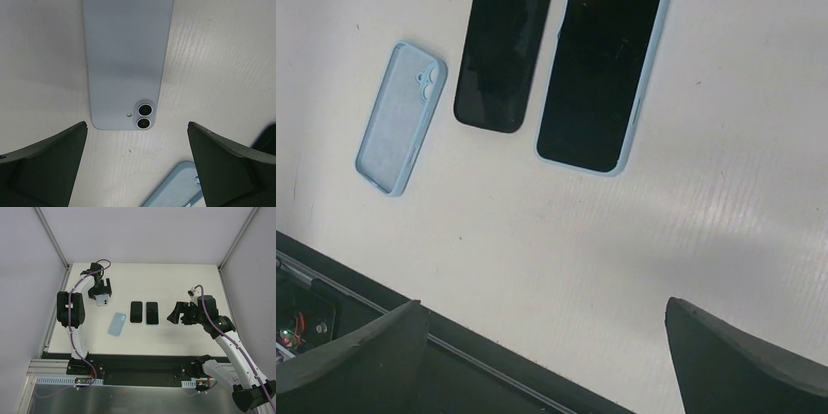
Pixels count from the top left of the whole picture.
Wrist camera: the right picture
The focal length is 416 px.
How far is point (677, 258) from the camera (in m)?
0.31
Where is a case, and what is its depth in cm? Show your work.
Position in the image: (400, 116)
Opposite edges: (375, 184), (425, 50)
Apparent span = √((425 − 375)² + (184 − 50)²) = 143 px
Actual span ≈ 15.3 cm
Depth = focal length × actual span / apparent span = 416 × 15.3 / 143 = 44.5 cm
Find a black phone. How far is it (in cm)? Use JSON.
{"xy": [502, 60], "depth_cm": 36.0}
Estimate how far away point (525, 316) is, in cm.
38.4
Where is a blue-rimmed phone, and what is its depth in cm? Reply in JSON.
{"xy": [599, 82], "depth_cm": 32.0}
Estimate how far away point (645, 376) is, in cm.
33.3
